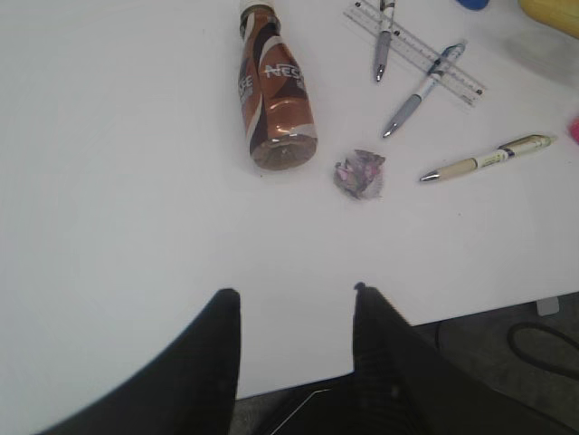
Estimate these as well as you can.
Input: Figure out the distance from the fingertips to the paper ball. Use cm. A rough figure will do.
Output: 27
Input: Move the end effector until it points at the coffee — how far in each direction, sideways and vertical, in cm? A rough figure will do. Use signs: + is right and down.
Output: [-2, -2]
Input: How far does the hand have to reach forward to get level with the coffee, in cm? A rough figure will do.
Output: 25
